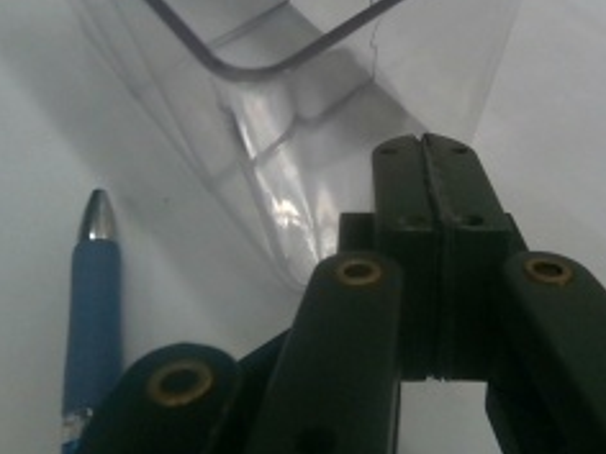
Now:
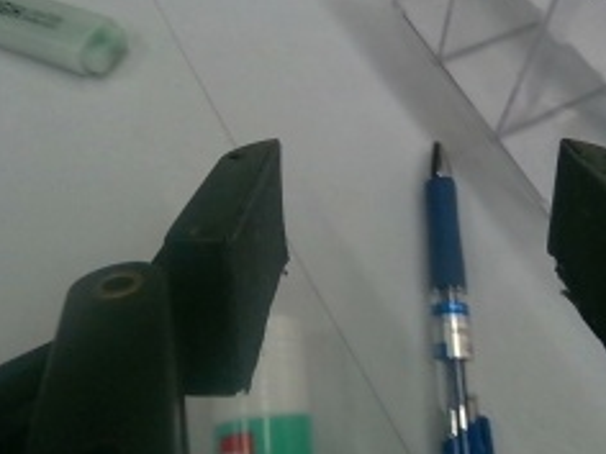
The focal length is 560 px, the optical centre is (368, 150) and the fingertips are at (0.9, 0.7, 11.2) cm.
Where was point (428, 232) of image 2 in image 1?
[73, 329]
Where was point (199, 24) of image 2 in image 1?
out of view
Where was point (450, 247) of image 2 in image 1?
[87, 347]
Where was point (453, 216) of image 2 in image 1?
[106, 295]
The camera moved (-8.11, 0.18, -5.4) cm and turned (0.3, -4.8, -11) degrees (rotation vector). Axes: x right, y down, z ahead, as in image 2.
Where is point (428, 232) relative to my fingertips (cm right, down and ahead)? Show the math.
In image 1: (73, 329)
Lens distortion: small
Corrected for the turn = (73, 329) rotated by (-0.3, 4.8, 11) degrees = (103, 272)
Shift in x = 103 − 428 = -325 px
Pixels from centre = 103 − 368 = -265 px
Depth = (focal length × move right − pixels from centre × move ahead) / shift = (560 × (-8.11) − (-265) × (-5.4)) / (-325) = (-4541.6 − 1431) / (-325) = -5972.6 / (-325) = 18.4 cm
Right of the camera = (x − centre x) × depth / focal length = (428 − 368) × 18.4 / 560 = 2.0 cm
Down from the camera = (y − centre y) × depth / focal length = (232 − 150) × 18.4 / 560 = 2.7 cm
From the fingertips = (right, down, depth) − fingertips = (2.0, 2.7, 18.4) − (0.9, 0.7, 11.2) = (1.1, 2.0, 7.2) cm
Between the fingers? no
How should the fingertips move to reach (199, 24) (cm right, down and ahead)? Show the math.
In image 1: out of view, so can't triangulate
Depth by eye ≈ 23.8 cm
Right of the camera = (x − centre x) × depth / focal length = (199 − 368) × 23.8 / 560 = -7.2 cm
Down from the camera = (y − centre y) × depth / focal length = (24 − 150) × 23.8 / 560 = -5.4 cm
From the fingertips = (right, down, depth) − fingertips = (-7.2, -5.4, 23.8) − (0.9, 0.7, 11.2) = (-8.1, -6.1, 12.6) cm
Between the fingers? no
